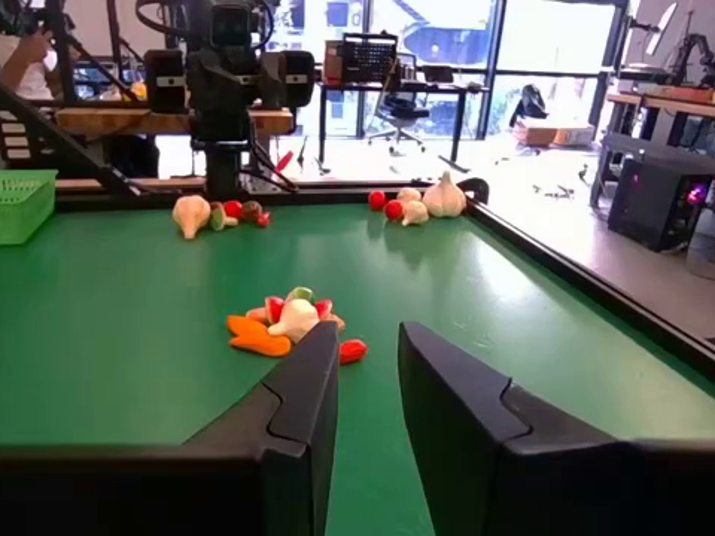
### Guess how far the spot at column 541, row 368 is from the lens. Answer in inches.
The range from the camera to the spot at column 541, row 368 is 15 in.

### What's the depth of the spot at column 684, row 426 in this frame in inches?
Measured from the camera, the spot at column 684, row 426 is 13 in away.

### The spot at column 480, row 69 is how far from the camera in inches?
The distance from the camera to the spot at column 480, row 69 is 153 in.

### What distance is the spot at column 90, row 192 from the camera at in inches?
In this image, the depth of the spot at column 90, row 192 is roughly 29 in.

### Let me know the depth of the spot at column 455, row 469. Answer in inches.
The depth of the spot at column 455, row 469 is 3 in.

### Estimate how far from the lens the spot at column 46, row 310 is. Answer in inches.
The range from the camera to the spot at column 46, row 310 is 17 in.

